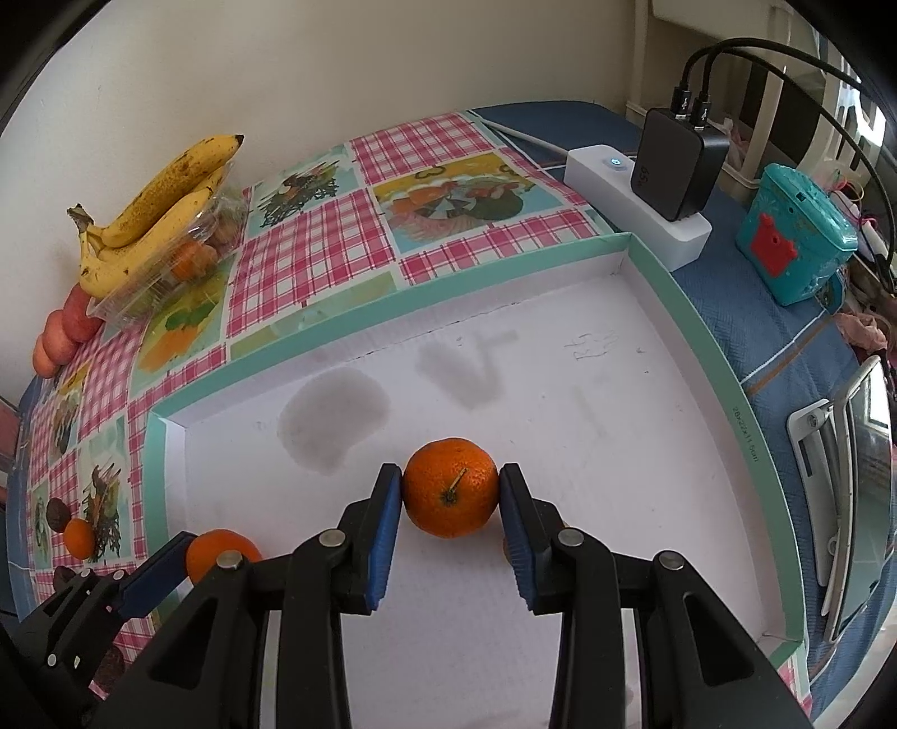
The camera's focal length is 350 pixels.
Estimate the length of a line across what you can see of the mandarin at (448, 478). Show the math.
Real size: about 3.5 cm
Edge pixels: (440, 440), (460, 535)
Size in pixels = sqrt((460 - 440)^2 + (535 - 440)^2) = 97 px
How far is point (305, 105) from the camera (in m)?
0.259
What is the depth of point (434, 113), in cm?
31.4
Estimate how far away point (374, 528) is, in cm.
8.3
